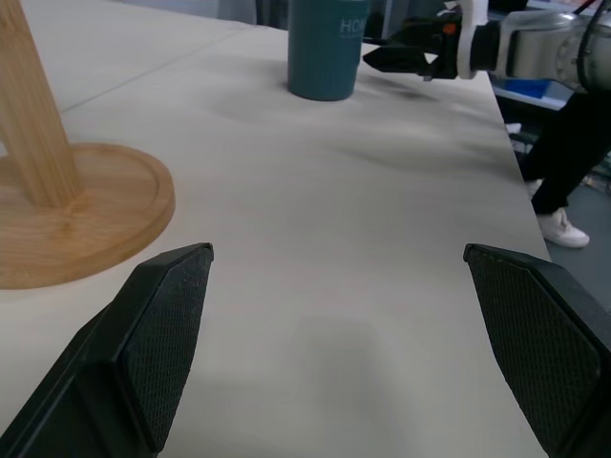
(1) Tell me how far into the scene the mug at (326, 48) sits, measured from the camera. Give it in m. Just the number.
Solution: 0.361
(2) How far back from point (145, 374) is point (505, 64) along the optical axis? Give it in m. Just the number.
Solution: 0.312
(3) Of point (62, 254) and point (446, 142), which lies nearer to the camera?
Solution: point (62, 254)
